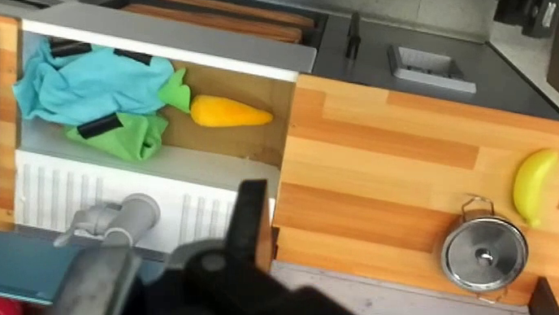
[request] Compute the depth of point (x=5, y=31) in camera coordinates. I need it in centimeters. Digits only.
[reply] 71.6
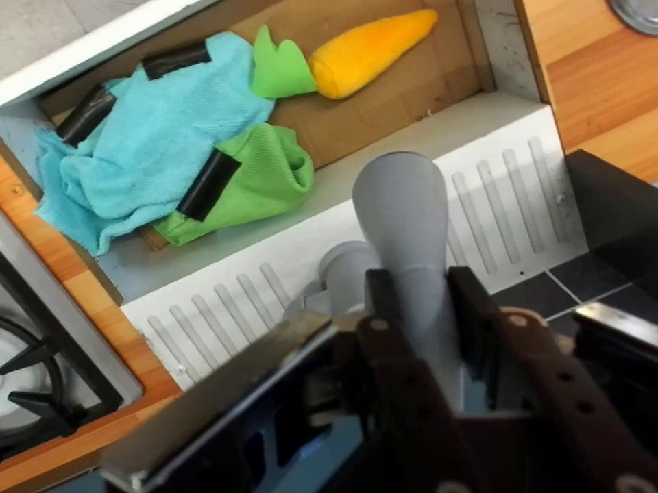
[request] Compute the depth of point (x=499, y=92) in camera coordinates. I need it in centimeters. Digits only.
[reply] 38.3
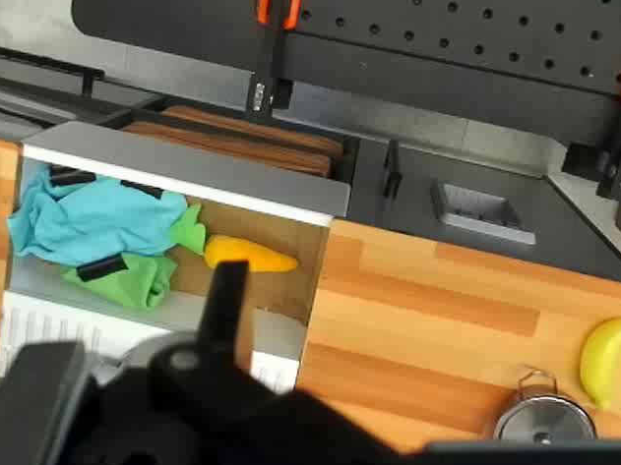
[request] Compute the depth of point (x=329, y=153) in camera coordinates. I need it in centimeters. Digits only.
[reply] 114.0
